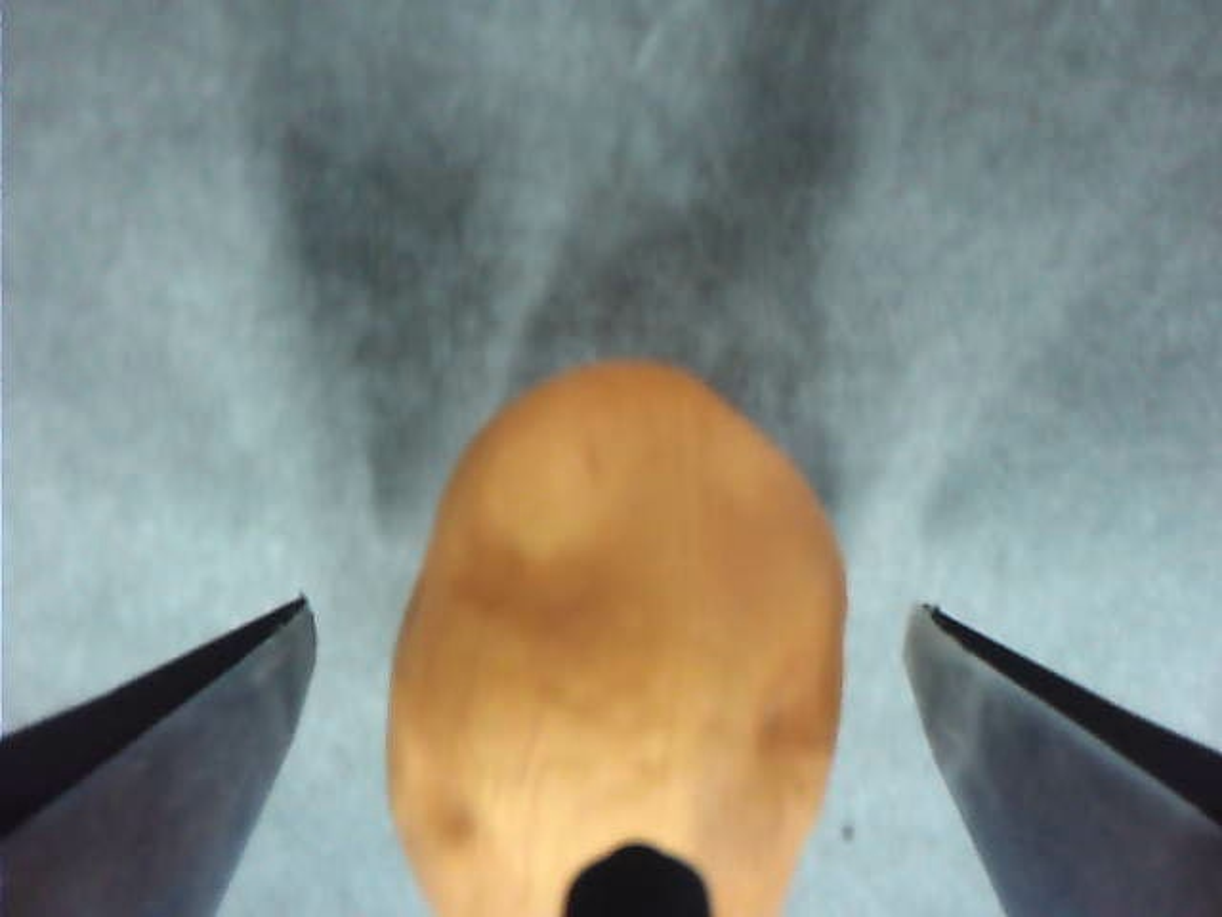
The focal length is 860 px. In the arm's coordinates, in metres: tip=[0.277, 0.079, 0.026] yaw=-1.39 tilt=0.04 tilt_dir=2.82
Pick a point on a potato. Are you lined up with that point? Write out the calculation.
Potato: at (617, 640)
Spot straight below the gripper: (625, 621)
Gap right in the picture ~ 0.000 m
Gap up in the picture ~ 0.022 m (as if seen from straight overhead; perspective puts the point's pixel below the landing spot)
Picture right, in the arm's axes = (cos(yaw), sin(yaw)) = (cos(-1.39), sin(-1.39)) = (0.180, -0.984)
Picture up, in the arm's axes = (-sin(yaw), cos(yaw)) = (0.984, 0.180)
Move = gap right * picture right + gap up * picture up = 0.000 * (0.180, -0.984) + 0.022 * (0.984, 0.180) = (0.022, 0.004) m
Target = tip + move = (0.277, 0.079) + (0.022, 0.004) = (0.299, 0.083) m
Distance to move = sqrt(0.022**2 + 0.004**2) = 0.022 m
Lined up (within 0.02 m)? 0.022 >= 0.02, so no
